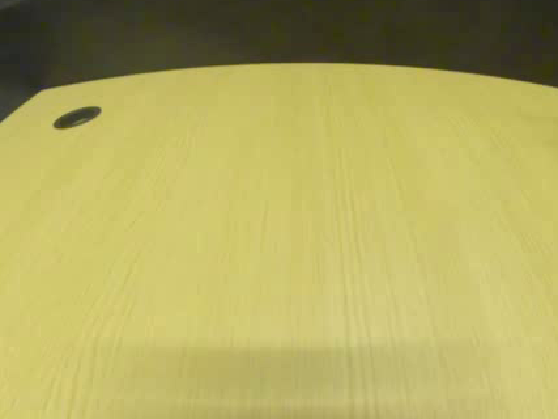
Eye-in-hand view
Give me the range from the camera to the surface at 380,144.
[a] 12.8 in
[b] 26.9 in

[a]

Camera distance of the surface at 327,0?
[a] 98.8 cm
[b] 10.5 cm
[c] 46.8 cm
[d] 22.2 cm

[c]

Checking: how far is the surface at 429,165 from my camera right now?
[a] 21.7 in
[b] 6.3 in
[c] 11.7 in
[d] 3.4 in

[c]

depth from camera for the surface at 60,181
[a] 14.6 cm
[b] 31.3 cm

[b]

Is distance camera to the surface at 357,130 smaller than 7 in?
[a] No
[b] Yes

[a]

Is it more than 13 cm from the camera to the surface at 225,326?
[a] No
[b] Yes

[b]

